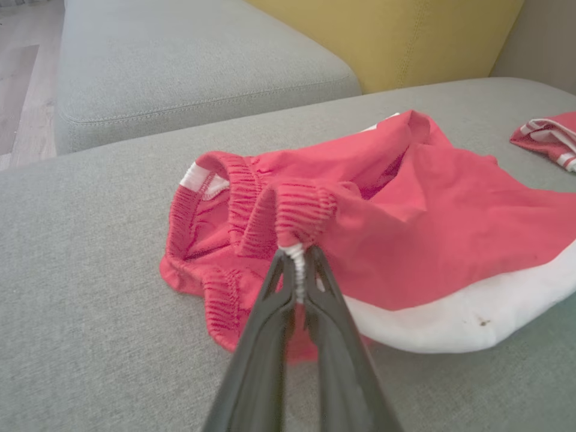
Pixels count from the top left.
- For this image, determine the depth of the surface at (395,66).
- The surface at (395,66) lies at roughly 22.8 in from the camera.
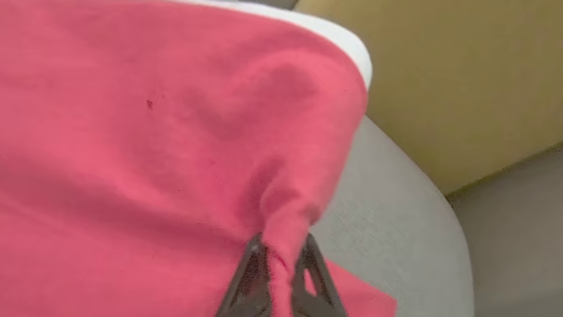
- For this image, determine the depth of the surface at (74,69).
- The surface at (74,69) lies at roughly 7.5 in from the camera.
